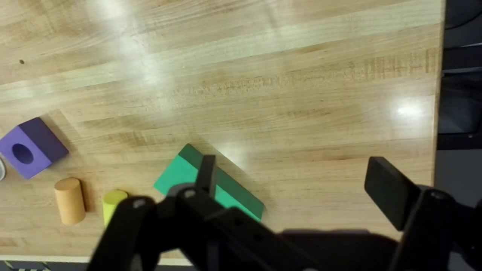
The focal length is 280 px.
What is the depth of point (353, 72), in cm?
32.5
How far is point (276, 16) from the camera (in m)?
0.317
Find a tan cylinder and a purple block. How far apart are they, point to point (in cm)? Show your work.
Tan cylinder: pixel (67, 187), depth ≈ 47.0 cm
Purple block: pixel (32, 148), depth ≈ 43.6 cm
Gap in the image plane ≈ 7.7 cm
Depth gap = 47.0 − 43.6 = 3.4 cm
Straight-line distance = √(gap in the image plane² + depth gap²) = √(7.7² + 3.4²) = 8.4 cm
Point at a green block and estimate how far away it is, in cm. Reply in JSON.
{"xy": [233, 196], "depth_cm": 39.4}
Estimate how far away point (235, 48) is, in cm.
34.2
